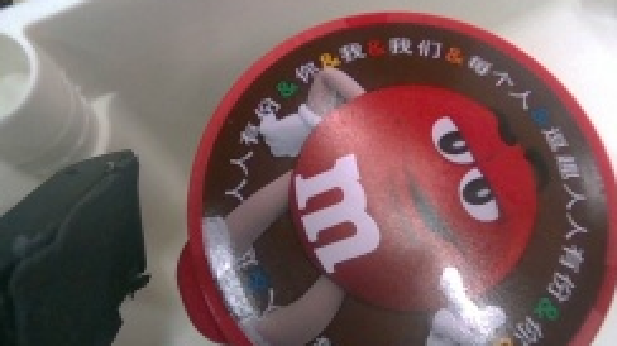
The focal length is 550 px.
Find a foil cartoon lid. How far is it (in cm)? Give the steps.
Location: (405, 220)
Opposite edges: (208, 125), (599, 320)
Size in the image = sqrt((599 - 208)^2 + (320 - 125)^2) = 437 px
Real size ≈ 6.3 cm
Distance = focal length * real size / size in the image = 550 * 6.3 / 437 = 7.9 cm
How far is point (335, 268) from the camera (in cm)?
7.5
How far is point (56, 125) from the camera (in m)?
0.089
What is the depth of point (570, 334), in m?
0.073
